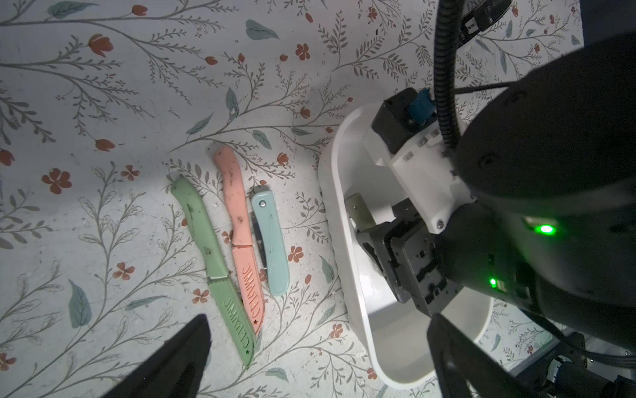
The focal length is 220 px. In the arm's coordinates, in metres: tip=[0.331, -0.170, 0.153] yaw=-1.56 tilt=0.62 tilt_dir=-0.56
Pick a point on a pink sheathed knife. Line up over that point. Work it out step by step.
Pink sheathed knife: pixel (240, 234)
Going straight down, the gripper lands at: (269, 261)
Error right in the picture ≈ -0.027 m
Error up in the picture ≈ 0.024 m
Picture right, in the arm's axes = (cos(yaw), sin(yaw)) = (cos(-1.56), sin(-1.56)) = (0.011, -1.000)
Picture up, in the arm's axes = (-sin(yaw), cos(yaw)) = (1.000, 0.011)
Move = error right × picture right + error up × picture up = -0.027 × (0.011, -1.000) + 0.024 × (1.000, 0.011) = (0.024, 0.027) m
New position = tip + move = (0.331, -0.170) + (0.024, 0.027) = (0.355, -0.143) m
Length of the move = √(0.024² + 0.027²) = 0.036 m
Lined up already (within 0.02 m)? 0.036 ≥ 0.02, so no
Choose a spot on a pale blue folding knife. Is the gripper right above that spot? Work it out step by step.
Pale blue folding knife: pixel (270, 240)
Going straight down, the gripper lands at: (269, 261)
Error right in the picture ≈ 0.000 m
Error up in the picture ≈ 0.018 m
Picture right, in the arm's axes = (cos(yaw), sin(yaw)) = (cos(-1.56), sin(-1.56)) = (0.011, -1.000)
Picture up, in the arm's axes = (-sin(yaw), cos(yaw)) = (1.000, 0.011)
Move = error right × picture right + error up × picture up = 0.000 × (0.011, -1.000) + 0.018 × (1.000, 0.011) = (0.018, 0.000) m
New position = tip + move = (0.331, -0.170) + (0.018, 0.000) = (0.349, -0.170) m
Length of the move = √(0.018² + 0.000²) = 0.018 m
Lined up (within 0.02 m)? 0.018 < 0.02, so yes
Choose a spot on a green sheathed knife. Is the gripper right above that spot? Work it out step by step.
Green sheathed knife: pixel (219, 255)
Going straight down, the gripper lands at: (269, 261)
Error right in the picture ≈ -0.045 m
Error up in the picture ≈ 0.007 m
Picture right, in the arm's axes = (cos(yaw), sin(yaw)) = (cos(-1.56), sin(-1.56)) = (0.011, -1.000)
Picture up, in the arm's axes = (-sin(yaw), cos(yaw)) = (1.000, 0.011)
Move = error right × picture right + error up × picture up = -0.045 × (0.011, -1.000) + 0.007 × (1.000, 0.011) = (0.007, 0.045) m
New position = tip + move = (0.331, -0.170) + (0.007, 0.045) = (0.338, -0.125) m
Length of the move = √(0.007² + 0.045²) = 0.046 m
Lined up (within 0.02 m)? 0.046 ≥ 0.02, so no
